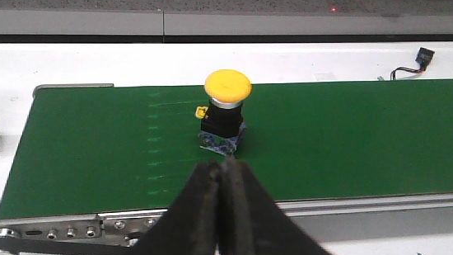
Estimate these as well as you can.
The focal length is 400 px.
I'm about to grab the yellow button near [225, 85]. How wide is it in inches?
1.5 inches
